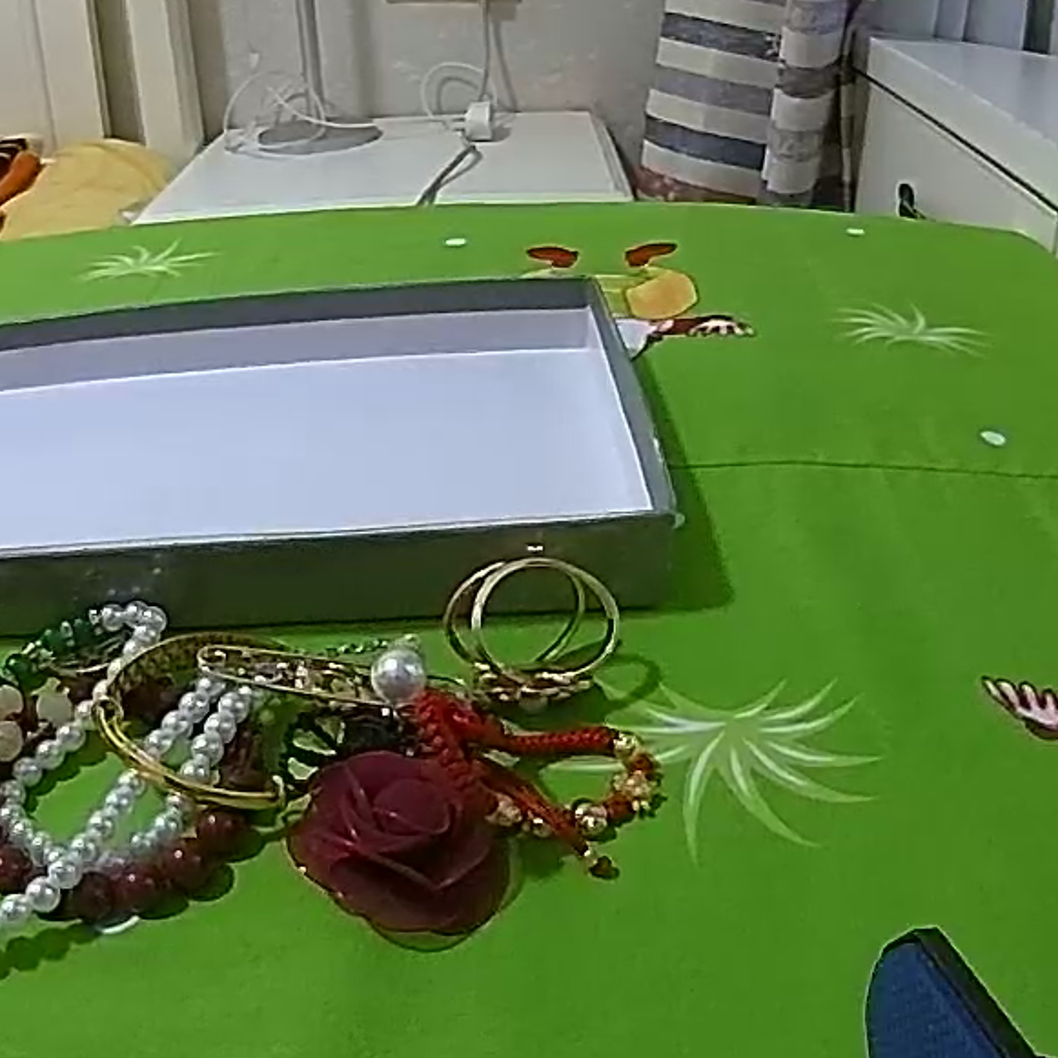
Input: Should a person facing the camera turn left to look at the shallow grey box at (x=261, y=459)?
Output: No.
Input: From the viewpoint of someone looking out from the camera, is the shallow grey box at (x=261, y=459) on their left or right?
Output: Left.
